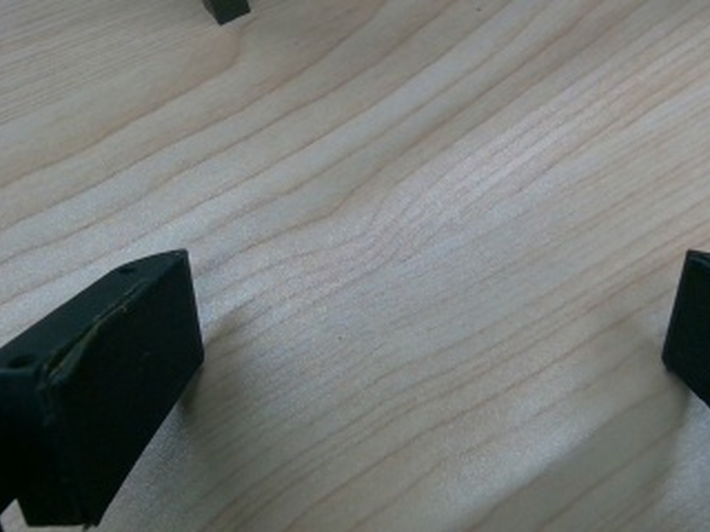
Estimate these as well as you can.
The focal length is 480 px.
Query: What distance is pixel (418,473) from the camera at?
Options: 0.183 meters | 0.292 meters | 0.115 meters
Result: 0.115 meters
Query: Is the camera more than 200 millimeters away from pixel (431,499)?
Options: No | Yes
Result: No
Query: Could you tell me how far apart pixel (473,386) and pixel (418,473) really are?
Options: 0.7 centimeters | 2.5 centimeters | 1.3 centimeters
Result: 2.5 centimeters
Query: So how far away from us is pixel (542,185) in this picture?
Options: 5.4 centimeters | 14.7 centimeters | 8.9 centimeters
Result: 14.7 centimeters
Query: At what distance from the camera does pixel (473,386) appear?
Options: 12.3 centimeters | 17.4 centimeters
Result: 12.3 centimeters
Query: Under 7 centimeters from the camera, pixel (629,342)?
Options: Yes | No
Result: No
